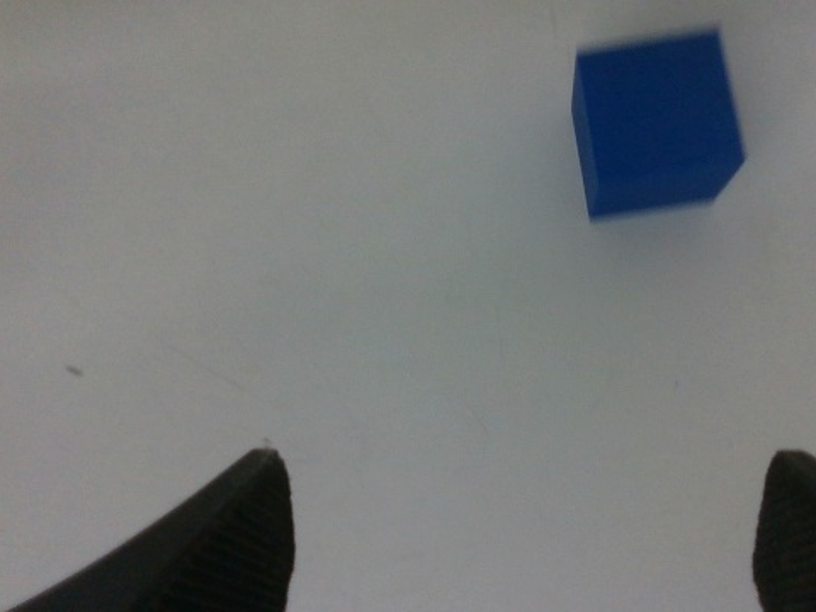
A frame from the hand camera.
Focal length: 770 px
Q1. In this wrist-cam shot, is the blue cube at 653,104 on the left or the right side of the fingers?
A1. From what I can see, right.

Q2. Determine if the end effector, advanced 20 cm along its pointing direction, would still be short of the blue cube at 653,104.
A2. No

